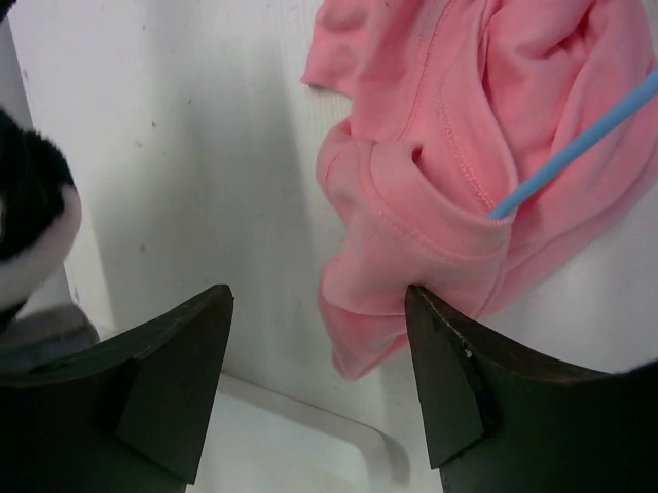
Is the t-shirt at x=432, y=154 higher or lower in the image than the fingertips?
Higher.
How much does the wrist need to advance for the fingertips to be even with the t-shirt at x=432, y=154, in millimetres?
38 mm.
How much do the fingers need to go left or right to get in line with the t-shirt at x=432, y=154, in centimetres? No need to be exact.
Right 4 cm.
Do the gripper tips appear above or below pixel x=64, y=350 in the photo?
Above.
